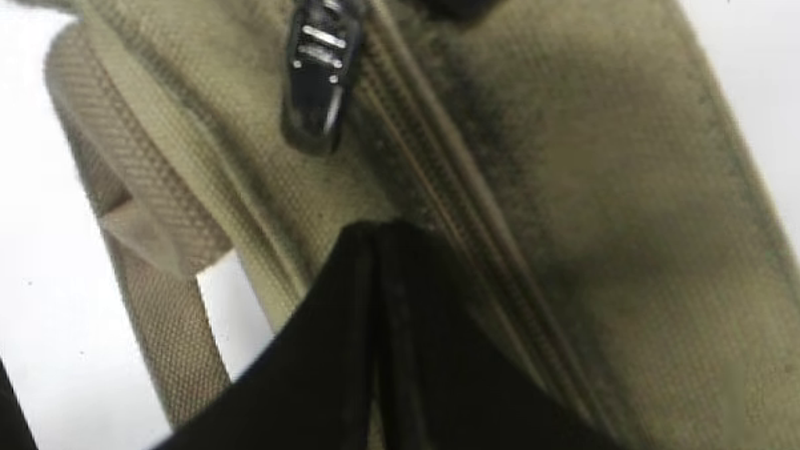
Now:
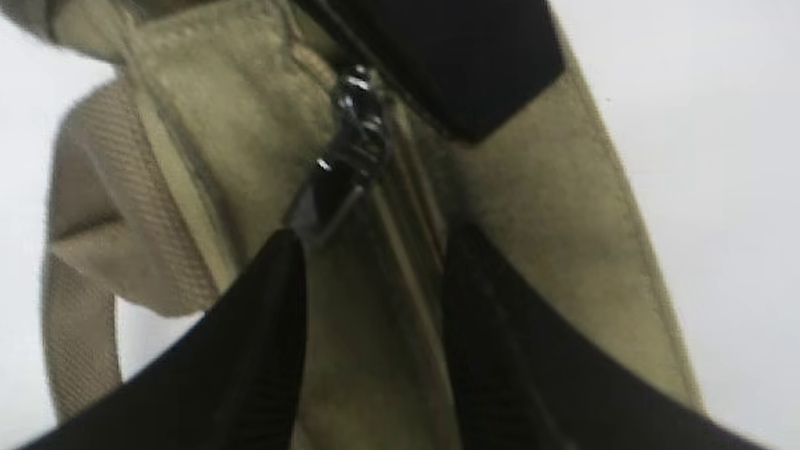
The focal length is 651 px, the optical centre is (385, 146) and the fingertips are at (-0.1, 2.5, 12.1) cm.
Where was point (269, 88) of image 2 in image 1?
out of view
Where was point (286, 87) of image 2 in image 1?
out of view
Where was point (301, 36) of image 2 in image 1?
out of view
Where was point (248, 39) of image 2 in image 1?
out of view
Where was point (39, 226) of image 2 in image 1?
[86, 203]
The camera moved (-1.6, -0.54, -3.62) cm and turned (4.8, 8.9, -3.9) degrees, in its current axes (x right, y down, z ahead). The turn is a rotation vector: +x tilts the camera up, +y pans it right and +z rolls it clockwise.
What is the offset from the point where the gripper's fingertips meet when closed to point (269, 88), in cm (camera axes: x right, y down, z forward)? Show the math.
Same point in image 1: out of view, so can't triangulate
Depth: about 12.7 cm
Right of the camera = (x - centre x) * depth / focal length = (269 - 385) * 12.7 / 651 = -2.3 cm
Down from the camera = (y - centre y) * depth / focal length = (88 - 146) * 12.7 / 651 = -1.1 cm
Offset = (right, down, depth) - fingertips = (-2.3, -1.1, 12.7) - (-0.1, 2.5, 12.1) = (-2.2, -3.6, 0.6) cm
Between the fingers? no
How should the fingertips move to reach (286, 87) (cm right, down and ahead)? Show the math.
Same point in image 1: out of view, so can't triangulate
Depth: about 12.5 cm
Right of the camera = (x - centre x) * depth / focal length = (286 - 385) * 12.5 / 651 = -1.9 cm
Down from the camera = (y - centre y) * depth / focal length = (87 - 146) * 12.5 / 651 = -1.1 cm
Offset = (right, down, depth) - fingertips = (-1.9, -1.1, 12.5) - (-0.1, 2.5, 12.1) = (-1.8, -3.6, 0.4) cm
Between the fingers? no
